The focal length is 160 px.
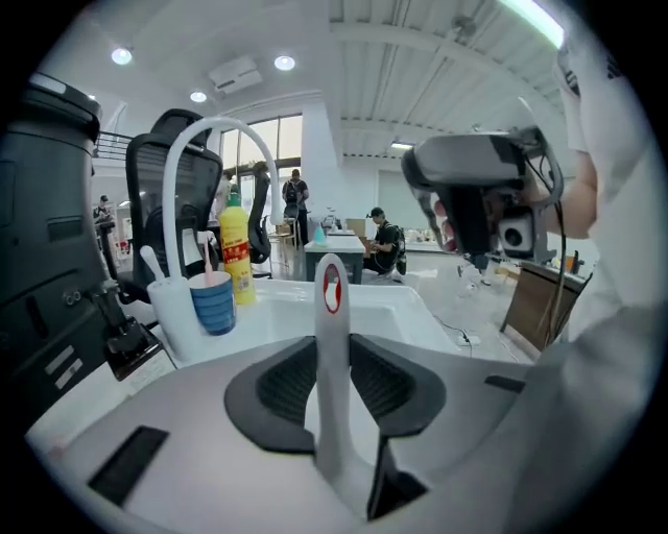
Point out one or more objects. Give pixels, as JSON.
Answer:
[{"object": "squeegee", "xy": [331, 309]}]

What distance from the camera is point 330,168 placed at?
422.7 cm

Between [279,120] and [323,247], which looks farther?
[279,120]

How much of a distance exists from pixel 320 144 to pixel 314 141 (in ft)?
0.691

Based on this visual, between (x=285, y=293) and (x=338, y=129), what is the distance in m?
3.301

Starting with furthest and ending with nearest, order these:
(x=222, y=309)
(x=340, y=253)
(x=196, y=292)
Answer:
(x=340, y=253), (x=222, y=309), (x=196, y=292)

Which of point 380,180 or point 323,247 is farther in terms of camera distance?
point 380,180

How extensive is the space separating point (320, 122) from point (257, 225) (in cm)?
468.5

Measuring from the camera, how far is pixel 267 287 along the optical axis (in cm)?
38.0

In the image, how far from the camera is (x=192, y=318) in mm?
177

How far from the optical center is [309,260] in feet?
3.401

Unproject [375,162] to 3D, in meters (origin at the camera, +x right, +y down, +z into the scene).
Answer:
(1.301, -3.025, 4.199)

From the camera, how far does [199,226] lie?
62.9 cm

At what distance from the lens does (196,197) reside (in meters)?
0.557

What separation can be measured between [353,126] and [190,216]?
318.6cm

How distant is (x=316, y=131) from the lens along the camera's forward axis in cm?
383.2

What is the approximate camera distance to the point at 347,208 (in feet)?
14.895

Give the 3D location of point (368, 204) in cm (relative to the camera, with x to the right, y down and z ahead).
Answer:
(111.0, -172.5, 452.3)
